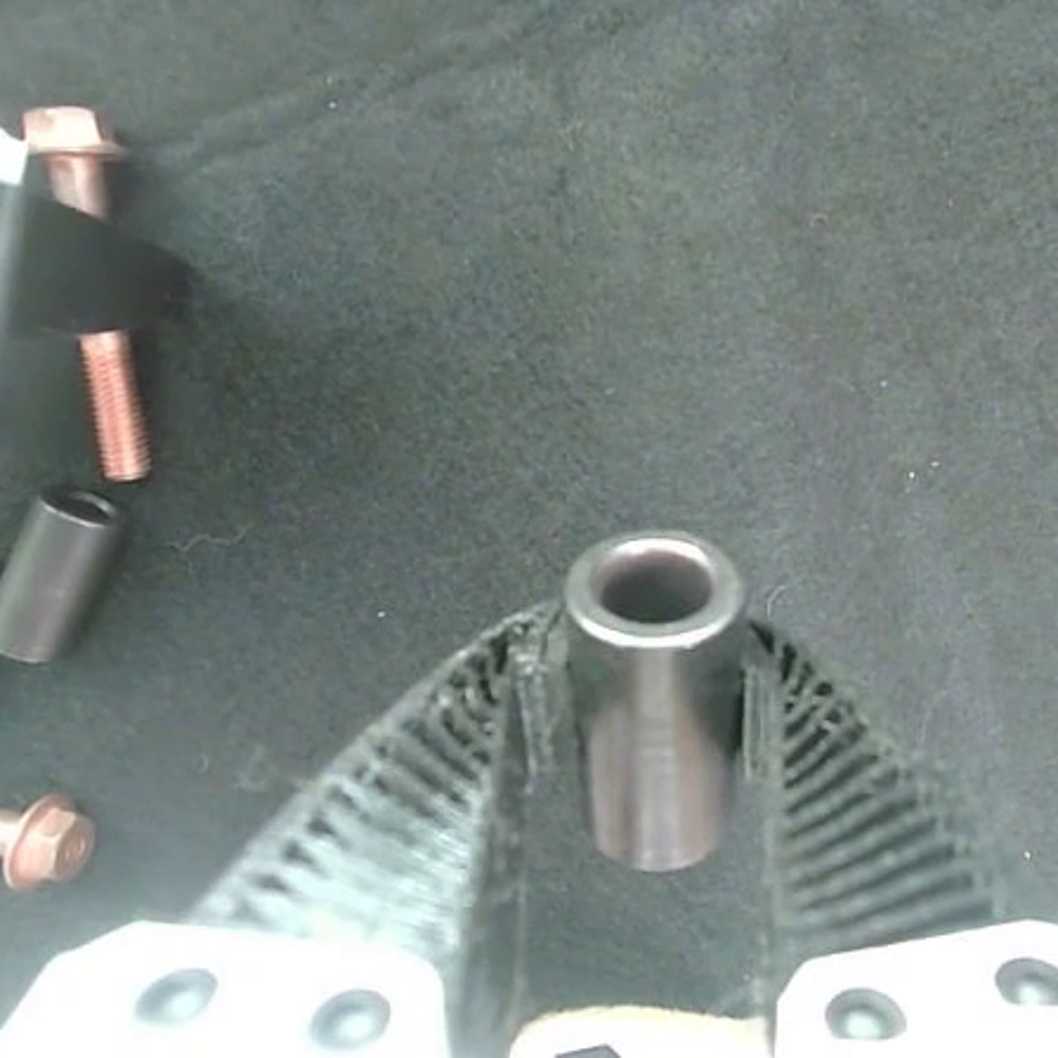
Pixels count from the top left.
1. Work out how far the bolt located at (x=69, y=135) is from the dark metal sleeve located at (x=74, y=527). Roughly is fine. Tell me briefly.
Roughly 3 inches.
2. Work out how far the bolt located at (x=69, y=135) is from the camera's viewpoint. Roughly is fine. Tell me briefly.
Estimated at 9 inches.
